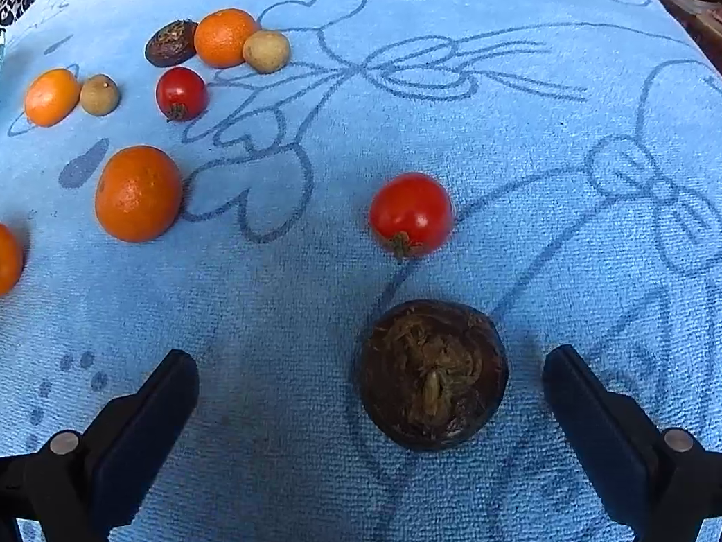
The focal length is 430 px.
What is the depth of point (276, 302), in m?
0.138
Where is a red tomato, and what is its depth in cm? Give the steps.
Location: (410, 213)
Edge pixels: (381, 243), (444, 187)
Size in the image = √((444 − 381)² + (243 − 187)²) = 84 px
True size ≈ 2.7 cm
Distance from the camera = focal length × true size / size in the image = 430 × 2.7 / 84 = 13.8 cm
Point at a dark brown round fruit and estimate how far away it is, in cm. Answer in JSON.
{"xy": [433, 373], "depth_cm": 9.4}
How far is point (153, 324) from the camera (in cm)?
13.6
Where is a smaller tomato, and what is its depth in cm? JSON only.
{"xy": [180, 93], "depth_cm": 19.2}
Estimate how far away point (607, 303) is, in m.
0.123
